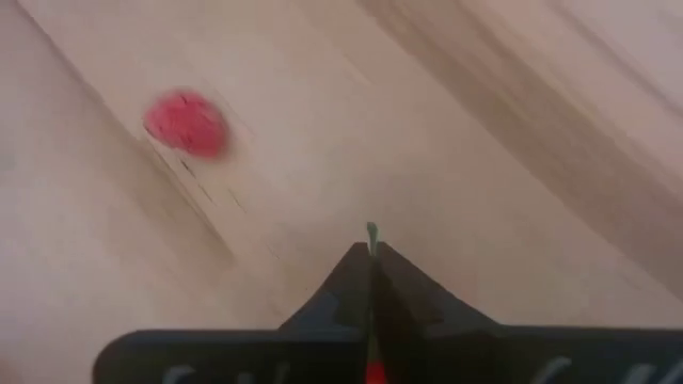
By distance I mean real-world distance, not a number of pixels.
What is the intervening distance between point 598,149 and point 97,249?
22.5cm

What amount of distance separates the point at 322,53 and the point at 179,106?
0.226 ft

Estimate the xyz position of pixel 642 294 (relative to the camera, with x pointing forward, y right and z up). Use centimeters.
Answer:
(12.8, 11.3, -3.8)

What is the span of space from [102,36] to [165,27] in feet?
0.115

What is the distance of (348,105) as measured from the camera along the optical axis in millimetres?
148

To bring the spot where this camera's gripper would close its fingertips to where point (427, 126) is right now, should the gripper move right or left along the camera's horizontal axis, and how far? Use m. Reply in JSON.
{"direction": "right", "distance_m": 0.026}

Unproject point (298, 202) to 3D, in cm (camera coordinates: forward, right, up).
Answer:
(15.1, -1.8, -0.4)

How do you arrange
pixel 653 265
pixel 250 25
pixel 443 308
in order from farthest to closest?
pixel 250 25 → pixel 653 265 → pixel 443 308

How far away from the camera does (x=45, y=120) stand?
17.6cm

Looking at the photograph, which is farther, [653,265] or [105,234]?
[105,234]

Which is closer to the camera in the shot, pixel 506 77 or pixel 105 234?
pixel 506 77

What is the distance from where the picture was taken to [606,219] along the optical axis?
0.130 m

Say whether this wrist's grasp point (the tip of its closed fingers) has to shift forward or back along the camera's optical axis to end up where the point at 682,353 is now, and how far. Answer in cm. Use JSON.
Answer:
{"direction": "back", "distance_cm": 7.3}

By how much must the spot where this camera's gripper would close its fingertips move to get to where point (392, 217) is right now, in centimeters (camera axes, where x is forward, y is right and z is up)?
(3.5, 1.2, 0.9)

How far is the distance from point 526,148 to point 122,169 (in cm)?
18.2

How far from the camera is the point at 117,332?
0.166m

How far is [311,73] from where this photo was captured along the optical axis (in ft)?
0.496

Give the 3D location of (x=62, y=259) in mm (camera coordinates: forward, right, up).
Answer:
(172, -139, -33)

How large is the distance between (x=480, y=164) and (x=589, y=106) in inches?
1.80

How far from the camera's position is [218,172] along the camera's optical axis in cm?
15.8

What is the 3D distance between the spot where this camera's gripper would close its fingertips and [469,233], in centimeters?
5.1

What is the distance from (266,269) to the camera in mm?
153

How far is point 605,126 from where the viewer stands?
13.1 centimetres

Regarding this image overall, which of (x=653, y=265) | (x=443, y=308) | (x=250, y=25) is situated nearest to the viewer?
(x=443, y=308)

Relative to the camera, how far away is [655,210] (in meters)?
0.127

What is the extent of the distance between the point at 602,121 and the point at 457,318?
0.117m

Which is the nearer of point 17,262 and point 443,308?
point 443,308
